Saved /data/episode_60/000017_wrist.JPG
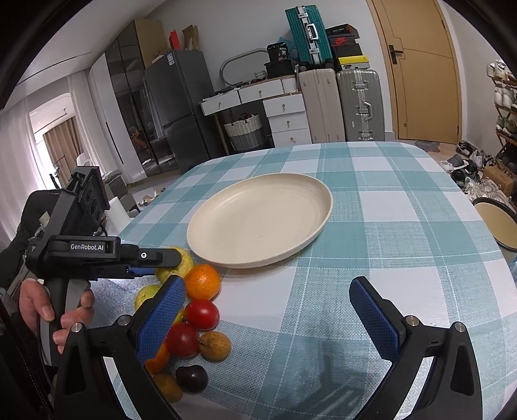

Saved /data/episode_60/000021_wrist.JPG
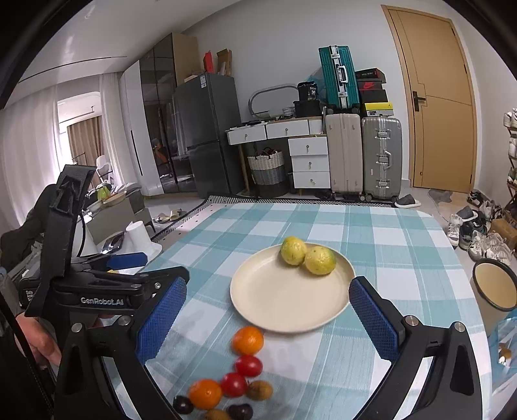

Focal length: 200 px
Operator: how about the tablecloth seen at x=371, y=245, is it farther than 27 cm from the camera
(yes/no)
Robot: Yes
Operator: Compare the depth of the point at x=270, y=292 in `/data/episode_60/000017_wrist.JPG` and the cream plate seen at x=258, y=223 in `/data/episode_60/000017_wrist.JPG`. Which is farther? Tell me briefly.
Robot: The cream plate seen at x=258, y=223 in `/data/episode_60/000017_wrist.JPG` sits farther back.
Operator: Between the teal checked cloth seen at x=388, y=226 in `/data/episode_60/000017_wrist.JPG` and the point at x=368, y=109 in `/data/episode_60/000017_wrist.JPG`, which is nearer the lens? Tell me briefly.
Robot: The teal checked cloth seen at x=388, y=226 in `/data/episode_60/000017_wrist.JPG`, it seems.
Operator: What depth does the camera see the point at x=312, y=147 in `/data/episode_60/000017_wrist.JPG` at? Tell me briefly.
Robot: Its depth is about 51.0 cm.
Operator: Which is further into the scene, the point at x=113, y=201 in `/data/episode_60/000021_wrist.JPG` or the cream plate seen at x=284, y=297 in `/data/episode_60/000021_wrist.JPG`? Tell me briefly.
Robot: Probably the point at x=113, y=201 in `/data/episode_60/000021_wrist.JPG`.
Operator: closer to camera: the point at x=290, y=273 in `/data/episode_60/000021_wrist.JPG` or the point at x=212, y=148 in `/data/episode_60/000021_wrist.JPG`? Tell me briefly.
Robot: Closer: the point at x=290, y=273 in `/data/episode_60/000021_wrist.JPG`
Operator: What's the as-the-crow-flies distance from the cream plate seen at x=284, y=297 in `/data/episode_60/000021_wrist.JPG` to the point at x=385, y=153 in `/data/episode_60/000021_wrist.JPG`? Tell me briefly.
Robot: That's roughly 167.5 cm.
